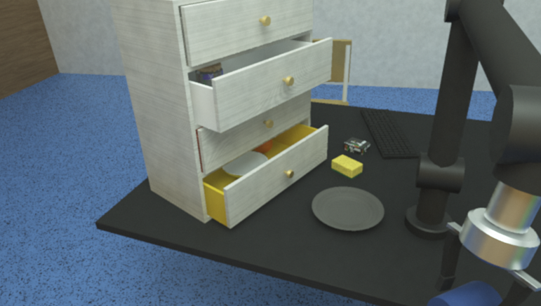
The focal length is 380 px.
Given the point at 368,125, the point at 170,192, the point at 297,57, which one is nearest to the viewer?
the point at 297,57

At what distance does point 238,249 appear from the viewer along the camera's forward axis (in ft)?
3.342

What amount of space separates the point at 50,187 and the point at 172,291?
1.335 m

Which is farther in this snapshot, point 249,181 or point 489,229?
point 249,181

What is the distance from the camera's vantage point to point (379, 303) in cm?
88.1

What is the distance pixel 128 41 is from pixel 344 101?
168.4 cm

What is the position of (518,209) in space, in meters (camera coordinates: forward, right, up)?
(0.453, 0.294, -0.066)

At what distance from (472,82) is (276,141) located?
787 millimetres

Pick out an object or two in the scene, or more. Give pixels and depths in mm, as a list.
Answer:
- plate [347,208]: 1152 mm
- sponge [346,167]: 1290 mm
- bowl [245,164]: 1362 mm
- box [356,145]: 1439 mm

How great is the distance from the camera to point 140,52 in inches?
38.39

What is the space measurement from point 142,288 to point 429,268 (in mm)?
1323

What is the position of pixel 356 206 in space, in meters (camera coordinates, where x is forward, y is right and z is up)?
(1.157, 0.260, -0.164)

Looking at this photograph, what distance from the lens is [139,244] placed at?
79.28 inches

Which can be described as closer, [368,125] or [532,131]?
[532,131]

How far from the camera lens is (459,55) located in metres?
0.846

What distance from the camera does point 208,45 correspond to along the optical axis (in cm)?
90.8

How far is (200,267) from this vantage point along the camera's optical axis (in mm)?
1865

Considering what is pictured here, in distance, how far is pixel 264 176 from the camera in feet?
3.669
